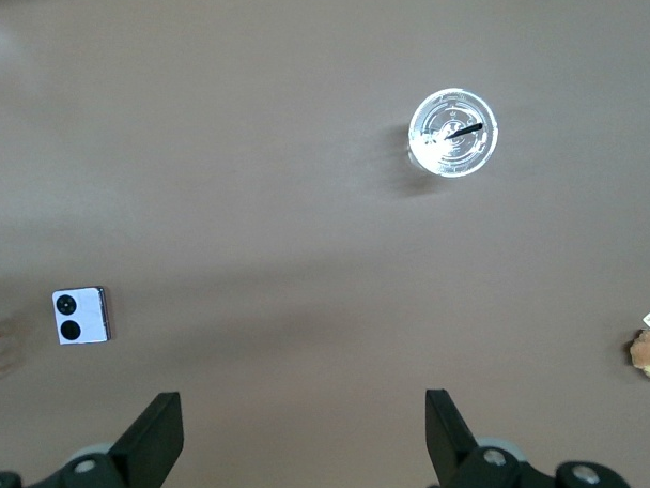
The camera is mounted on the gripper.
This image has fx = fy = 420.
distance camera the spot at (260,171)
24.0 inches

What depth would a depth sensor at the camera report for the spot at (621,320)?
23.6 inches

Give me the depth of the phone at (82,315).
24.8 inches

